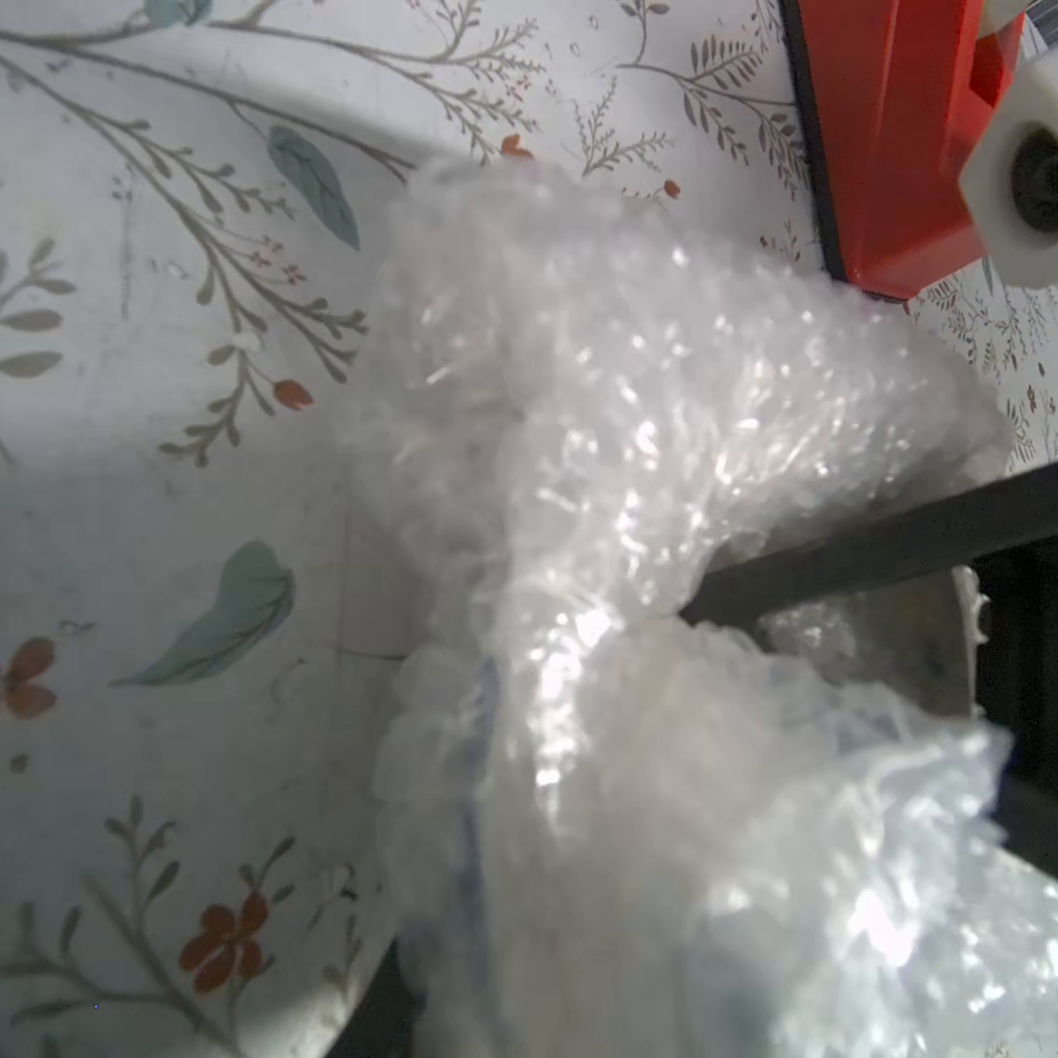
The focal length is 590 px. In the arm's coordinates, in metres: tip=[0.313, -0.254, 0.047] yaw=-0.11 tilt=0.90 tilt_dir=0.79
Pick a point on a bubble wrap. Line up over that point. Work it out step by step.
Bubble wrap: pixel (690, 843)
Where the gripper would land: (462, 820)
Gap right in the image ≈ -0.005 m, after correcting for the viewing angle (in raw pixels, the point is right of the landing spot)
Gap up in the image ≈ 0.010 m, after correcting for the viewing angle (in raw pixels, the point is below the landing spot)
Image right, in the arm's axes = (cos(yaw), sin(yaw)) = (cos(-0.11), sin(-0.11)) = (0.994, -0.110)
Image up, in the arm's axes = (-sin(yaw), cos(yaw)) = (0.110, 0.994)
Move = gap right × image right + gap up × image up = -0.005 × (0.994, -0.110) + 0.010 × (0.110, 0.994) = (-0.004, 0.010) m
New position = tip + move = (0.313, -0.254) + (-0.004, 0.010) = (0.309, -0.244) m
Length of the move = √((-0.004)² + 0.010²) = 0.011 m
Already lined up (within 0.02 m)? 0.011 < 0.02, so yes
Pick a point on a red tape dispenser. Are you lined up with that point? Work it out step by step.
Red tape dispenser: pixel (902, 85)
Where the gripper would land: (462, 820)
Gap right in the image ≈ 0.144 m
Gap up in the image ≈ 0.214 m
Image right, in the arm's axes = (cos(yaw), sin(yaw)) = (cos(-0.11), sin(-0.11)) = (0.994, -0.110)
Image up, in the arm's axes = (-sin(yaw), cos(yaw)) = (0.110, 0.994)
Move = gap right × image right + gap up × image up = 0.144 × (0.994, -0.110) + 0.214 × (0.110, 0.994) = (0.167, 0.197) m
New position = tip + move = (0.313, -0.254) + (0.167, 0.197) = (0.480, -0.057) m
Length of the move = √(0.167² + 0.197²) = 0.258 m
Lined up (within 0.02 m)? 0.258 ≥ 0.02, so no
